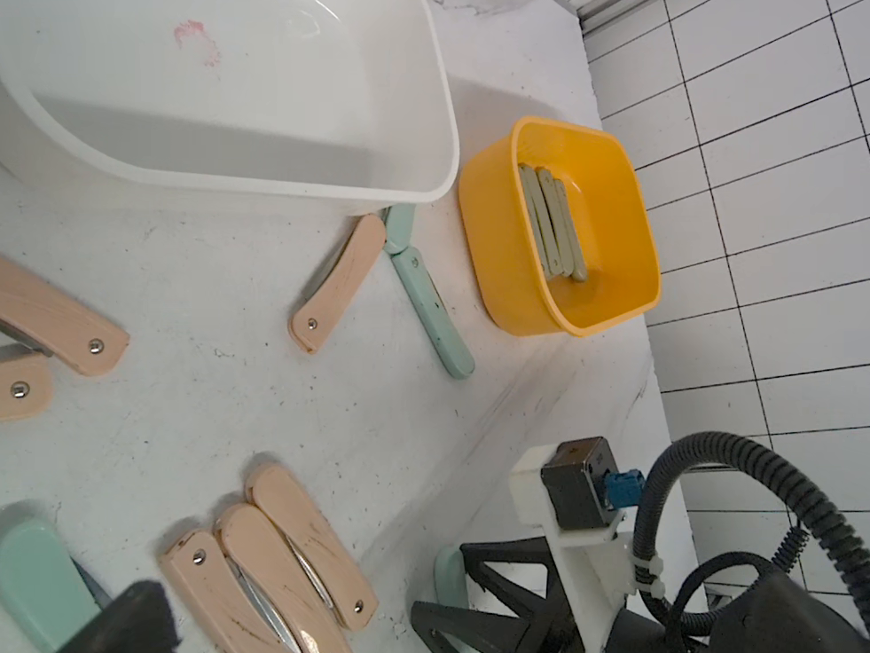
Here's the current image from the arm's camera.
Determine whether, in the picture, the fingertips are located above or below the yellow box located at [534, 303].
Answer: Below.
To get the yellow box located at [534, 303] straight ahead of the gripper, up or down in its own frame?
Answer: Down.
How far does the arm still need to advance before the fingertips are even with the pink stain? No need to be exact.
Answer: 27 centimeters.
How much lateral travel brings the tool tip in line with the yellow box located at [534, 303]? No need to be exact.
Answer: Right by 6 centimeters.
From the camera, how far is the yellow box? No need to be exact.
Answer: 44 centimeters.
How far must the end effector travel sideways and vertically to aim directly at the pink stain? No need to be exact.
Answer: Left by 14 centimeters; up by 5 centimeters.
